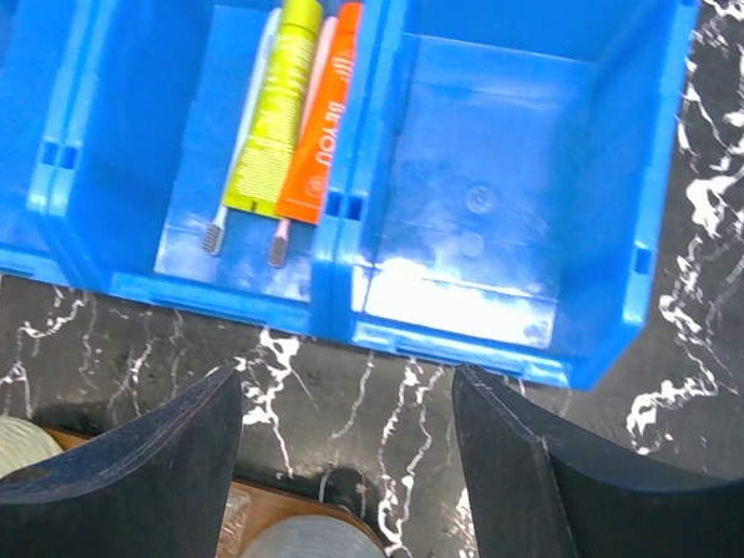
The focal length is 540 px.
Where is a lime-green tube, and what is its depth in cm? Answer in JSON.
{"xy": [253, 192], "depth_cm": 37.1}
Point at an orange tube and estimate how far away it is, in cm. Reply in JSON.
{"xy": [304, 189], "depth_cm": 36.5}
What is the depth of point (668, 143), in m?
0.259
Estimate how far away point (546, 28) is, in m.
0.347
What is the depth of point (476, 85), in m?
0.378
